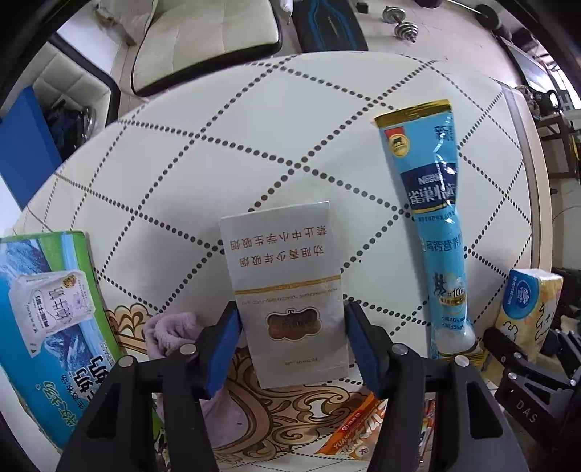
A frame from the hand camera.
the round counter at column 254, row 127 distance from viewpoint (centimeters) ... 10.4
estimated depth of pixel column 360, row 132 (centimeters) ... 10.3
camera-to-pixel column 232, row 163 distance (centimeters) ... 10.7
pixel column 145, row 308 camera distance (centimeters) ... 12.0
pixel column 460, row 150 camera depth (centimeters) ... 10.2
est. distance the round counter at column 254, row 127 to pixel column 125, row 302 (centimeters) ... 14.2
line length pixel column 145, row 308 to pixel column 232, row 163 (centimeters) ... 10.8
